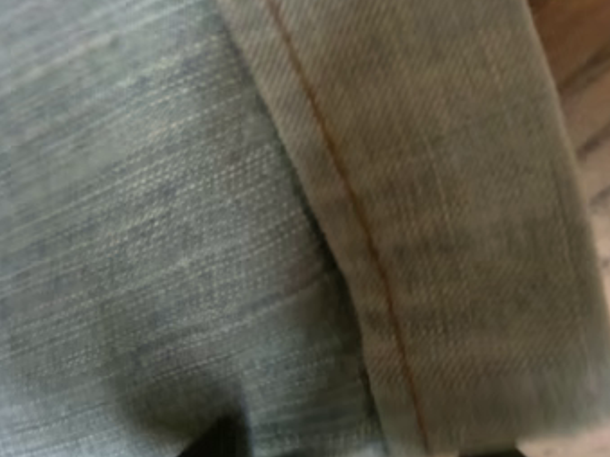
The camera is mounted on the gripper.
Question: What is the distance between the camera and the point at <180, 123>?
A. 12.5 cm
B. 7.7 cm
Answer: B

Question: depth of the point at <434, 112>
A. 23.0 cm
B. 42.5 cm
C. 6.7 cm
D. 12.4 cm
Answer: C

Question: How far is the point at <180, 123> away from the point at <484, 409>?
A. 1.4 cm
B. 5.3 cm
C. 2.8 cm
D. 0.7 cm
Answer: B

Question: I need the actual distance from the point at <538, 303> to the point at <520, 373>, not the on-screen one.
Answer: 0.9 cm

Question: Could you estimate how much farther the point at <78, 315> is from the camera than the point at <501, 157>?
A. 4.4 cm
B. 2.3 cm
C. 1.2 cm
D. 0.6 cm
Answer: B

